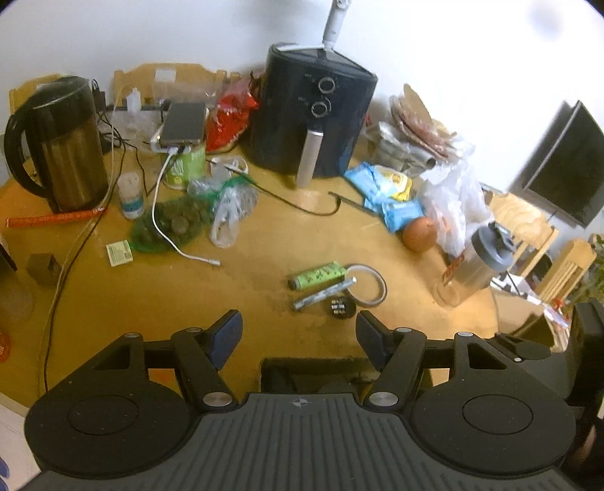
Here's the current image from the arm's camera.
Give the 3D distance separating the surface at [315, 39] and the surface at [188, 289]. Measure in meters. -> That's roughly 0.619 meters.
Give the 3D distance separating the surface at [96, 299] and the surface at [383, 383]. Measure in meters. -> That's roughly 0.372 meters.
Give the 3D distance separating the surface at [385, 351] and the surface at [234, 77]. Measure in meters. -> That's roughly 0.676 meters.
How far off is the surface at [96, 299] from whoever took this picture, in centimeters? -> That's 26.2 centimeters.
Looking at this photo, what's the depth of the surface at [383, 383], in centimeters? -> 6.1 centimeters or so.
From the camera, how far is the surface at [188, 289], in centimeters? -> I'd estimate 32.7 centimeters.
